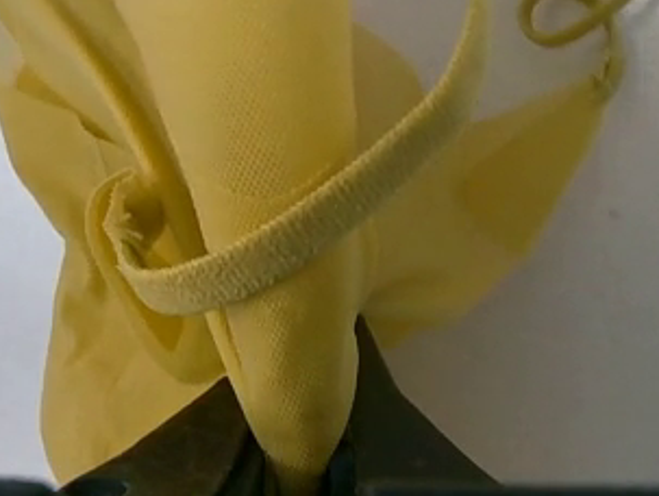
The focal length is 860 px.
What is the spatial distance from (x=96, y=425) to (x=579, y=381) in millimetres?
99

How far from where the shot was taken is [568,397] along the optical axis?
16.7 centimetres

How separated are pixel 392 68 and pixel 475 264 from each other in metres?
0.045

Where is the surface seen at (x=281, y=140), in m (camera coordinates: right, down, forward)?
(-0.005, -0.011, 0.084)

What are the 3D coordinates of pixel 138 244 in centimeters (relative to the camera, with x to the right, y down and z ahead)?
(-2.2, 0.0, 10.1)

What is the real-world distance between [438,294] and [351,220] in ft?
0.268

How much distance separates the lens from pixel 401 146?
0.282 ft

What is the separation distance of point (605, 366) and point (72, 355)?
11.3cm

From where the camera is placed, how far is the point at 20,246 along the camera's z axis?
0.278m

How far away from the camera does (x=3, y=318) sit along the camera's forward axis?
0.947 feet

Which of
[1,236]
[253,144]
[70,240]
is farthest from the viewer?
[1,236]

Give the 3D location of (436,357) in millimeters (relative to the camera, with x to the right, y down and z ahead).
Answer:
(23, 24, 185)

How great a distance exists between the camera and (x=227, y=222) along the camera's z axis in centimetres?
8.6

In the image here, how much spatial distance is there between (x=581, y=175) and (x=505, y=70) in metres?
0.026

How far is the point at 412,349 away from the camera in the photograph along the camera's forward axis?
188mm

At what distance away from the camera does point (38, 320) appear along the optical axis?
27.5 centimetres

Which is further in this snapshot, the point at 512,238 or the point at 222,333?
the point at 512,238

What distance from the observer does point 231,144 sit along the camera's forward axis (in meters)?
0.085

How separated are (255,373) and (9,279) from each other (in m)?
0.215

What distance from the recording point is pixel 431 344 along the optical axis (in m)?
0.185

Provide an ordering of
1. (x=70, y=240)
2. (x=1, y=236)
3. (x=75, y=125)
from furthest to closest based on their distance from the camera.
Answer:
(x=1, y=236), (x=70, y=240), (x=75, y=125)

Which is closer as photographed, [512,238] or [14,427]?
[512,238]

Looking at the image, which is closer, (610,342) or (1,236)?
(610,342)
